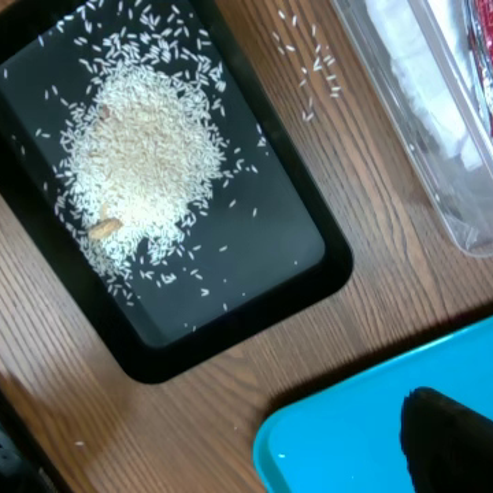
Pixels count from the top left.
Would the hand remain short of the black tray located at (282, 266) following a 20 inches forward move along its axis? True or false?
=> False
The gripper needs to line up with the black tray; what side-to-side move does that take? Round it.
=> Right by 3 inches
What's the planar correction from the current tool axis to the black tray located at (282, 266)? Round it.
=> Right by 3 inches, then down by 4 inches
